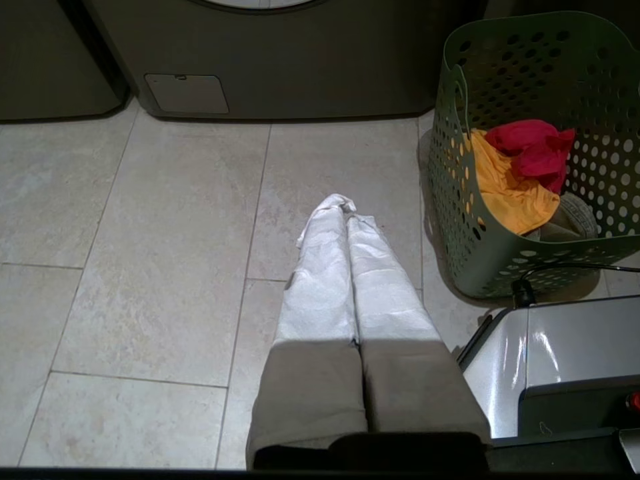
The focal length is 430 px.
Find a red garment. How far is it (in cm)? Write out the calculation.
Location: (528, 139)
Opposite edges: (487, 140), (565, 161)
Apparent span = √((565 - 487)² + (161 - 140)²) = 81 px
True span ≈ 13.1 cm
Distance = focal length × true span / apparent span = 430 × 13.1 / 81 = 69.5 cm
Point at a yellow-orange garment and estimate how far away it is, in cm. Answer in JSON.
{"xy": [522, 204], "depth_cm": 71.6}
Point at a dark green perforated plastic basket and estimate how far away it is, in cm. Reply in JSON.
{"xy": [552, 67], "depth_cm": 72.2}
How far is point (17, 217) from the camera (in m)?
0.916
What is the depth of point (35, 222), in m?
0.907
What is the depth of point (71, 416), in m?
0.728
